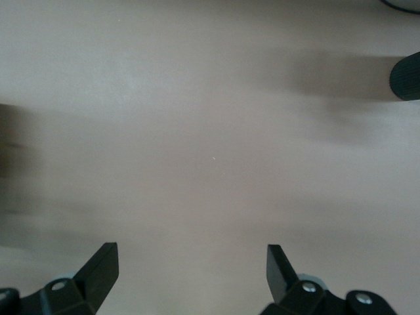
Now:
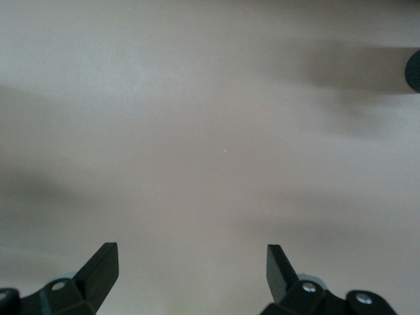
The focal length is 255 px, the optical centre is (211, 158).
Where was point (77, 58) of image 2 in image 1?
[68, 69]
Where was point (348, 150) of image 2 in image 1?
[336, 157]
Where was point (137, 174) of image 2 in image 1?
[127, 182]
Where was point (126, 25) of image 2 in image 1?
[117, 37]
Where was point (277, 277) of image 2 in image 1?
on the gripper
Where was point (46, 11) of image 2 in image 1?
[39, 23]
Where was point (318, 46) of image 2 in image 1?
[304, 56]
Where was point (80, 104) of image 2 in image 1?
[71, 112]
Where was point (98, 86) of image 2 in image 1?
[89, 96]
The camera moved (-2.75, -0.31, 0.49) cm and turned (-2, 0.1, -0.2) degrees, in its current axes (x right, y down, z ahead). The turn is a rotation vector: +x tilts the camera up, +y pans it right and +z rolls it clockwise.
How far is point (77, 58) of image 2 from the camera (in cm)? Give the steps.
In image 1: (68, 69)
Lens distortion: small
Corrected for the turn = (68, 69) rotated by (2, -0.1, 0.2) degrees = (66, 58)
Parallax in x = 66 - 77 = -11 px
Pixels from centre = 66 - 211 = -145 px
Depth = (focal length × move right - pixels from centre × move ahead) / parallax = (255 × (-2.75) - (-145) × 0.49) / (-11) = (-701.25 - (-71.05)) / (-11) = -630.2 / (-11) = 57.3 cm
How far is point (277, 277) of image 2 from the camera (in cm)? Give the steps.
In image 1: it moves with the camera, so can't triangulate
Depth ≈ 12.8 cm
